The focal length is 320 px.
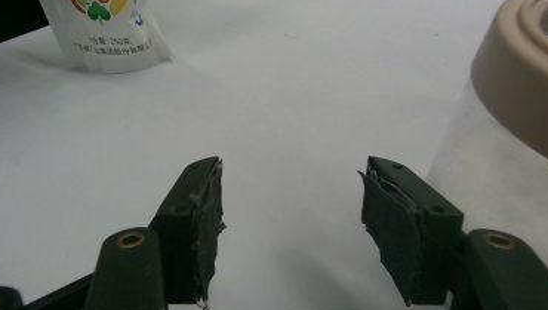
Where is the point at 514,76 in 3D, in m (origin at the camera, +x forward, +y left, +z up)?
(0.073, -0.053, 0.017)

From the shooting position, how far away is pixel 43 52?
0.939ft

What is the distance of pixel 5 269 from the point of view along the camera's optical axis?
0.139 meters

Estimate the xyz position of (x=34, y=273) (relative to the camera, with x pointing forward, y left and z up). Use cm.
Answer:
(13.7, 10.6, -5.3)

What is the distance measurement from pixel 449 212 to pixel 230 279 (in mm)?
93

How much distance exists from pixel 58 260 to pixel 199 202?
10.9 cm

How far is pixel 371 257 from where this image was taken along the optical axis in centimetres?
13.8

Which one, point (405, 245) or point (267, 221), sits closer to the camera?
point (405, 245)

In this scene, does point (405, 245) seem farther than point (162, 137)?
No

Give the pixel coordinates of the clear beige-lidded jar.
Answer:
(523, 110)

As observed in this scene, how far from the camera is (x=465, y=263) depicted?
0.065 meters

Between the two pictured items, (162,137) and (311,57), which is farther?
(311,57)

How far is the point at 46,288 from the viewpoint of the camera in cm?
13.2

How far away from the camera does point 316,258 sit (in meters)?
0.139

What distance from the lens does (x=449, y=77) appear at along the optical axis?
0.769 feet

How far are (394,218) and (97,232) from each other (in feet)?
0.451

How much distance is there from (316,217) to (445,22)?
0.248 m

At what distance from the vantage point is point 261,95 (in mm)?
227
